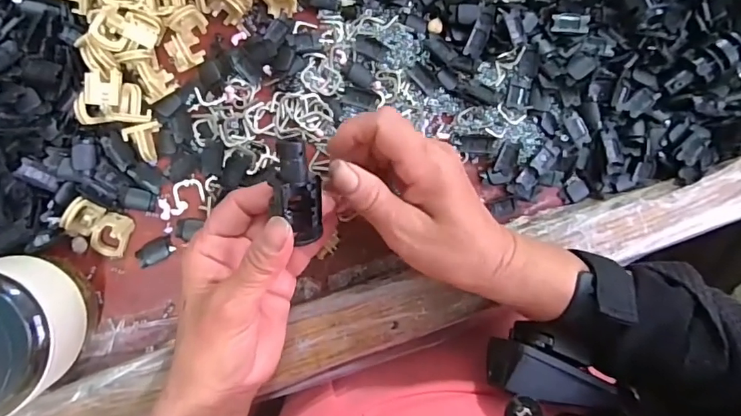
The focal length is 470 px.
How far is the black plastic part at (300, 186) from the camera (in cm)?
24.2
